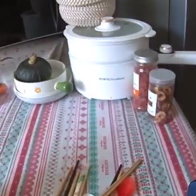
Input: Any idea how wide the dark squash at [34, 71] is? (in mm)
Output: 99 millimeters or so.
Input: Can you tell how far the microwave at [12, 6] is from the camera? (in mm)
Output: 714 millimeters, roughly.
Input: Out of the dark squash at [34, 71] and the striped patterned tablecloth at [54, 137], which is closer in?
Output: Closer: the striped patterned tablecloth
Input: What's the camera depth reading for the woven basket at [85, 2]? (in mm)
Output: Close to 587 millimeters.
